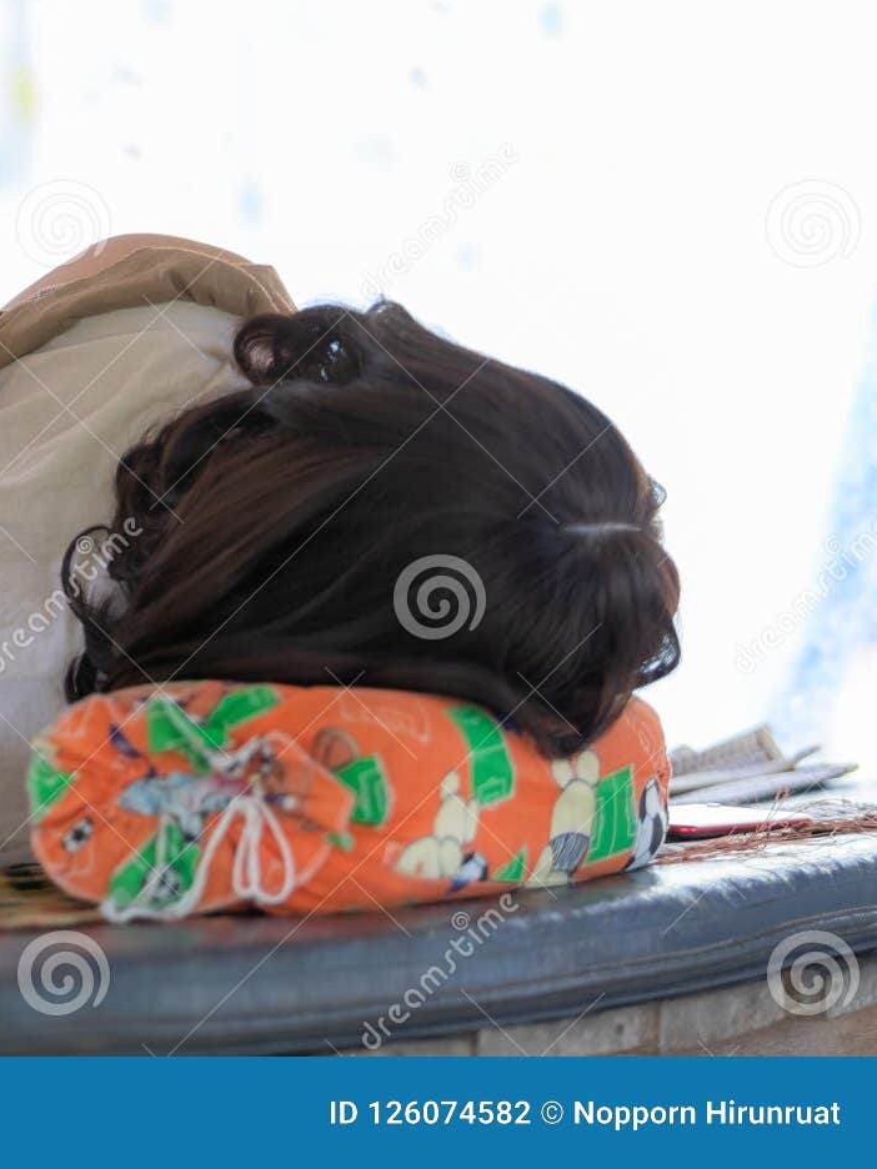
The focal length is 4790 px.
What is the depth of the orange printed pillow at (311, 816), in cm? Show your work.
Opposite edges: (29, 800), (668, 800)
Actual size ≈ 32.7 cm
Apparent size = 668 − 29 = 639 px
Distance = focal length × actual size ÷ apparent size = 4790 × 32.7 ÷ 639 = 245.1 cm
